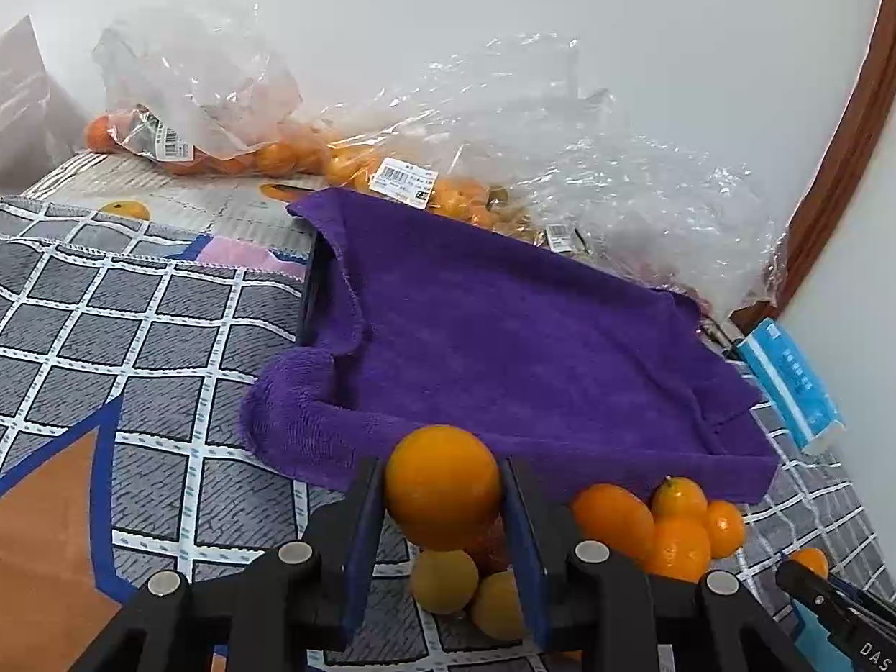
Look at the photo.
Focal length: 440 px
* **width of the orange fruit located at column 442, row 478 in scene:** 2.9cm
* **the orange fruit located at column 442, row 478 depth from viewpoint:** 10.3cm
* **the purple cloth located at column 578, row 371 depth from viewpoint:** 28.7cm
